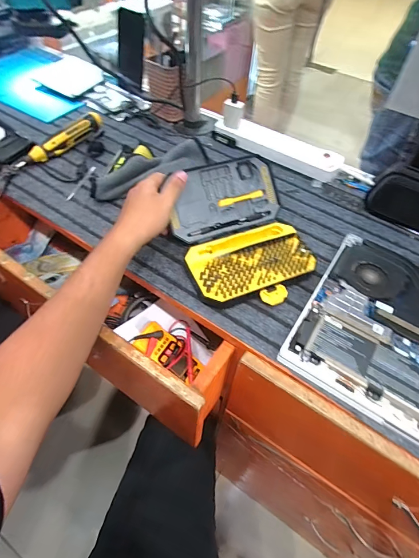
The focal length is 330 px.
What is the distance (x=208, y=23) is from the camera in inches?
65.66

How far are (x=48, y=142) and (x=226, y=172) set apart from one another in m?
0.349

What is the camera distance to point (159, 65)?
72.9cm

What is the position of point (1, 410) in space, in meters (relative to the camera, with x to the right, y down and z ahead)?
(-0.181, 0.115, 0.291)

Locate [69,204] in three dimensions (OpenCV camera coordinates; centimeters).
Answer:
(-23.7, -12.7, 56.7)

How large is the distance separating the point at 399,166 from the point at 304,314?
12.62 inches

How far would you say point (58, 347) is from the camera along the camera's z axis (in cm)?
34.0

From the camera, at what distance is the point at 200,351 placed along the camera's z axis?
22.30 inches

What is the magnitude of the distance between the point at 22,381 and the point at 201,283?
23.4 cm

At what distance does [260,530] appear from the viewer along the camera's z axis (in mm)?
924

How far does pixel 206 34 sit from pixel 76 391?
1782 millimetres

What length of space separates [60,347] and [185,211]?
257 millimetres

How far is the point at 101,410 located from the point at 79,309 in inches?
33.49

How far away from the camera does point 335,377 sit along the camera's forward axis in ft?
1.290

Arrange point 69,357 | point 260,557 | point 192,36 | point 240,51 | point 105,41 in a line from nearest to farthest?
point 69,357 → point 192,36 → point 260,557 → point 105,41 → point 240,51

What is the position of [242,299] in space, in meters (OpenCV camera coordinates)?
(0.046, 0.029, 0.465)

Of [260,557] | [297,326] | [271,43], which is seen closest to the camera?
[297,326]

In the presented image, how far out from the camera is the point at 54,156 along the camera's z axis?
0.642m

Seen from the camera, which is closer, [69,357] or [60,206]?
[69,357]

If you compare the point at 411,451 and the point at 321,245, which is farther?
the point at 321,245

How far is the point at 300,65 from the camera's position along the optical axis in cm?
167.4

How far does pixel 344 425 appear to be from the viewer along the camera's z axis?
1.236ft

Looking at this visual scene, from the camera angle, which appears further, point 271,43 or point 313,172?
point 271,43
